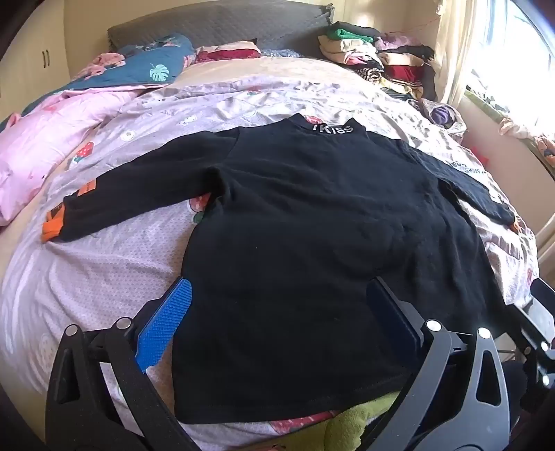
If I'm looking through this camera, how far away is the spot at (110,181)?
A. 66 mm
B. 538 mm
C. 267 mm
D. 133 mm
C. 267 mm
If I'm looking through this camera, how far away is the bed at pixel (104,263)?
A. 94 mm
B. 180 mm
B. 180 mm
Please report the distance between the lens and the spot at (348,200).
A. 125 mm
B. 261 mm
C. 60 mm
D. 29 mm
B. 261 mm
